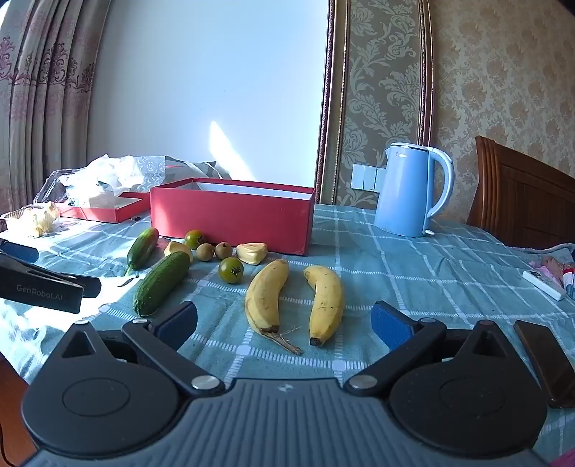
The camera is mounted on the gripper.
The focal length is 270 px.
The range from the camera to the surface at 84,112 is 1.034 meters.
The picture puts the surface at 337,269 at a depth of 0.422 meters.
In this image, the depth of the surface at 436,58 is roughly 0.764 meters.
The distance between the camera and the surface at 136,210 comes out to 0.604 meters.
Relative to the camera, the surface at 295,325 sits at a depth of 0.278 meters.
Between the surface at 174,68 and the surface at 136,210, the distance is 0.804 meters.
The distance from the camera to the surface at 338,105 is 0.854 meters.
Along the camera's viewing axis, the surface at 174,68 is 0.969 meters out.
